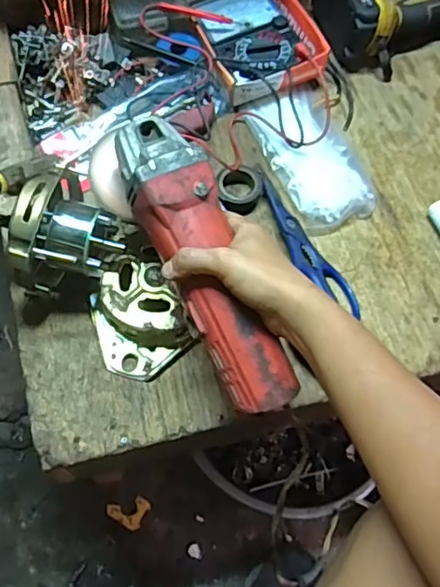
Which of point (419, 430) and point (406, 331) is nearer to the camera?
point (419, 430)

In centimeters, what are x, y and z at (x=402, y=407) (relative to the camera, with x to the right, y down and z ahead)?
(10.8, 6.8, 36.9)

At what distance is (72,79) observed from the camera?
67.0 cm

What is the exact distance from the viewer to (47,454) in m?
0.524

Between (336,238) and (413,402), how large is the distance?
1.002ft

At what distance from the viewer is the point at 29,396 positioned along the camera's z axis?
21.37 inches

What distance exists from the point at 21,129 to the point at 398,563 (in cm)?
53.6

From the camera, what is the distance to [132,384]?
556mm

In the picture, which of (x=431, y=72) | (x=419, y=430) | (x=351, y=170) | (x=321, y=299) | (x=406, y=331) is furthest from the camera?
(x=431, y=72)

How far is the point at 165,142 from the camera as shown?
483mm

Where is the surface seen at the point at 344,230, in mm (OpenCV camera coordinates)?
(132, -69, 651)

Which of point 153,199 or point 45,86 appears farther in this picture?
point 45,86

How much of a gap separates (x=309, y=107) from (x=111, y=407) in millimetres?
419

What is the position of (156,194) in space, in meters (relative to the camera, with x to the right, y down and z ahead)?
(-0.051, -0.079, 0.459)

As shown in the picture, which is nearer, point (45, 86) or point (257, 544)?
point (45, 86)

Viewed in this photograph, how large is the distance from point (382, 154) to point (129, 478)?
1.758 ft

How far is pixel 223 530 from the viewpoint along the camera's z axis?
820mm

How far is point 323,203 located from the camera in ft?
2.110

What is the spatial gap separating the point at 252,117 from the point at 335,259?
20.1cm

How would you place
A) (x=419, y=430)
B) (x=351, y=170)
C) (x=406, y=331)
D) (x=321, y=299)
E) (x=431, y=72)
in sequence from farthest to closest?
1. (x=431, y=72)
2. (x=351, y=170)
3. (x=406, y=331)
4. (x=321, y=299)
5. (x=419, y=430)

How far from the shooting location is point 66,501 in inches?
31.46

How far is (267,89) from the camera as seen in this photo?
0.684 m

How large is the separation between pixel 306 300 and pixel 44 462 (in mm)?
284
